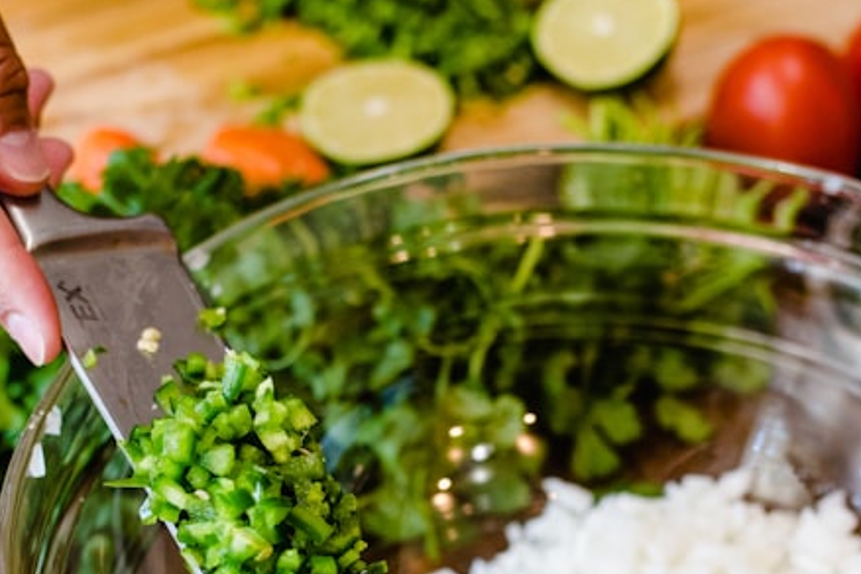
Input: What's the camera depth reading for the red tomato at (789, 105)? I need it in centimetres.
Output: ~69.9 centimetres
Input: Estimate the physical length of the lime slice at (376, 111) from the picture. I need it in centimetres.
Output: ~5.0 centimetres
